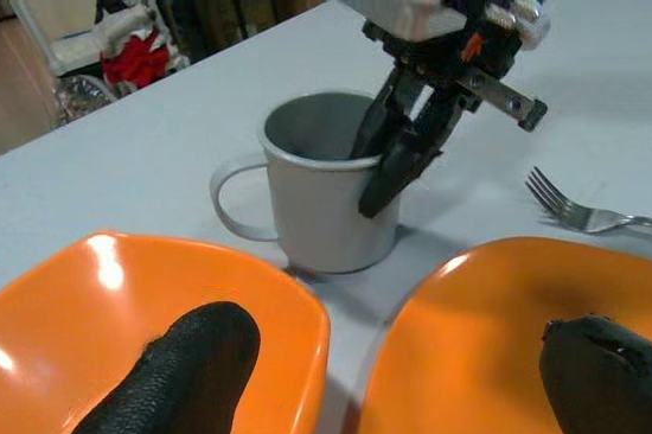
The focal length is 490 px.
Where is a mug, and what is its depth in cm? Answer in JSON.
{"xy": [307, 135], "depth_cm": 28.2}
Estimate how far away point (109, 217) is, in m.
0.364
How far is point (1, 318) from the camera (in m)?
0.230
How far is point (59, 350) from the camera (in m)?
0.239
